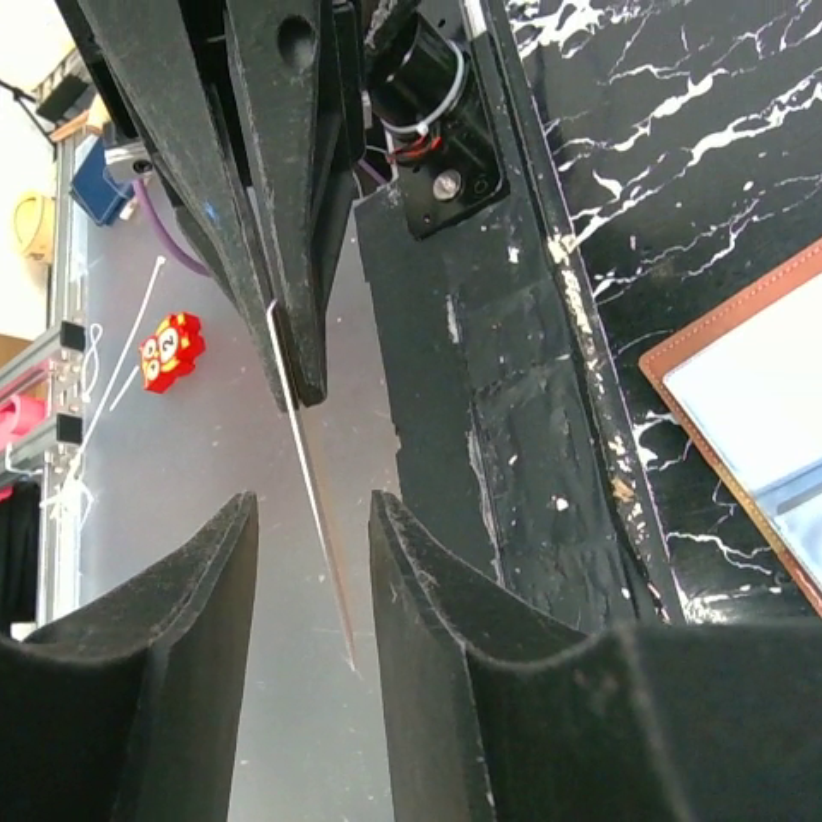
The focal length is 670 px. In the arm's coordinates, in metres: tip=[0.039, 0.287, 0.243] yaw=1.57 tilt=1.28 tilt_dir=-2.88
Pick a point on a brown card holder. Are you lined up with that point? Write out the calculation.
Brown card holder: pixel (658, 363)
Where the gripper would land if lowered vertically: (644, 575)
Gap right in the image ≈ 0.027 m
Gap up in the image ≈ 0.092 m
Image right, in the arm's axes = (cos(yaw), sin(yaw)) = (cos(1.57), sin(1.57)) = (0.001, 1.000)
Image up, in the arm's axes = (-sin(yaw), cos(yaw)) = (-1.000, 0.001)
Move = gap right × image right + gap up × image up = 0.027 × (0.001, 1.000) + 0.092 × (-1.000, 0.001) = (-0.092, 0.027) m
New position = tip + move = (0.039, 0.287) + (-0.092, 0.027) = (-0.053, 0.314) m
Distance to move = √((-0.092)² + 0.027²) = 0.096 m
Lined up (within 0.02 m)? 0.096 ≥ 0.02, so no
